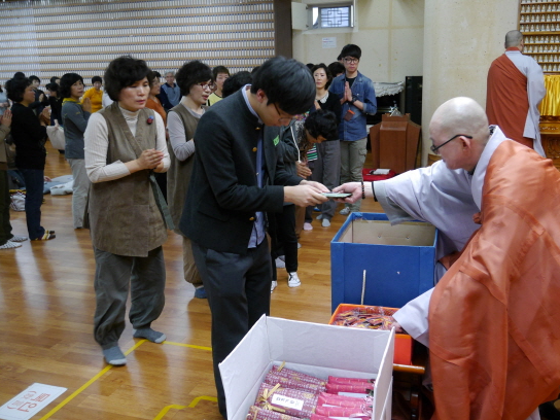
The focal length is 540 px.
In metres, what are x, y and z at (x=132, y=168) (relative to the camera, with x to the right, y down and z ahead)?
(-0.71, -0.20, 2.64)

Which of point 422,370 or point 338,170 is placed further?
point 338,170

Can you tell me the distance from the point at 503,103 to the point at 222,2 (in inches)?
244

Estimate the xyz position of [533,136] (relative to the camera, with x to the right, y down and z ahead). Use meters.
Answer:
(2.82, -0.82, 5.99)

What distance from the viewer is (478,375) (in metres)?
1.67

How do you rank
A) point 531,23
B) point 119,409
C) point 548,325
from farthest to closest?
1. point 531,23
2. point 119,409
3. point 548,325

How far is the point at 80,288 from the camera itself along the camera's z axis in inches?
158

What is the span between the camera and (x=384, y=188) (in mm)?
2249

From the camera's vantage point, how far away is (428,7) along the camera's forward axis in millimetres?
6969

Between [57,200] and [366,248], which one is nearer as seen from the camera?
[366,248]

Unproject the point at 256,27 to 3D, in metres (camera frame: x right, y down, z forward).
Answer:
(-0.42, -3.34, 9.96)

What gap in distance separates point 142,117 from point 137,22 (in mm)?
9104

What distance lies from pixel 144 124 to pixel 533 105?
4674mm

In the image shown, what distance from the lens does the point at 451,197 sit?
211 centimetres

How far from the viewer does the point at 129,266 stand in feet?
9.41

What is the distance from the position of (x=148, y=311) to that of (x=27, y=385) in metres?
0.70

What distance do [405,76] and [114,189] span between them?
7538 mm

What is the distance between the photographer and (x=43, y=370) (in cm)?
289

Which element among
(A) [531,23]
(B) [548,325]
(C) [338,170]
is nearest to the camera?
(B) [548,325]

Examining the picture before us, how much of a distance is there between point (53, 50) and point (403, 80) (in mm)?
7599

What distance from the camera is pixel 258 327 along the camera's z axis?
5.38 ft

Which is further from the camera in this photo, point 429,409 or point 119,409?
point 119,409

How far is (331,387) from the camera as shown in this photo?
1.62 metres
